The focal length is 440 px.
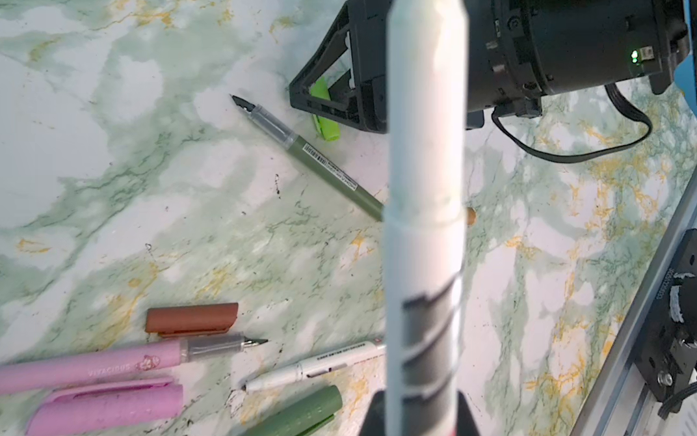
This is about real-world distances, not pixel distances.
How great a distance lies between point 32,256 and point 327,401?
15.9 cm

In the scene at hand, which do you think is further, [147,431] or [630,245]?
[630,245]

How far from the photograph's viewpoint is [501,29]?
17.2 centimetres

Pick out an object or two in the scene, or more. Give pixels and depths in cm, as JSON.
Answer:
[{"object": "loose pink pen", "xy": [69, 371], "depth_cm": 22.2}]

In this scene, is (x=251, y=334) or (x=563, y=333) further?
(x=563, y=333)

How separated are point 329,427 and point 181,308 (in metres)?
0.11

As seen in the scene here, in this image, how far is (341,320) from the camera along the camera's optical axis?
0.933 feet

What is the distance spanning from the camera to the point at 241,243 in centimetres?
26.8

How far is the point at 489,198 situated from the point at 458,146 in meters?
0.32

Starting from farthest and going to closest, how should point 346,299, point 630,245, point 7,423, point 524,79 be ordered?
point 630,245 > point 346,299 > point 7,423 > point 524,79

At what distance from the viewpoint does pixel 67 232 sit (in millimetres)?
237

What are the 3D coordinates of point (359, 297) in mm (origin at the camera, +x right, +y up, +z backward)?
(11, -46, -291)

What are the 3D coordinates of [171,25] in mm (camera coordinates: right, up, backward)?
(-104, 110, -271)

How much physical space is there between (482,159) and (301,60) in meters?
0.17

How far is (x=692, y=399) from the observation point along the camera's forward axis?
0.41m

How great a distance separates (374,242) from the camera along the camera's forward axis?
0.30 meters

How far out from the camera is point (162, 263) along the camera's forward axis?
251mm

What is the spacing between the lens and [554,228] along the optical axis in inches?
14.78
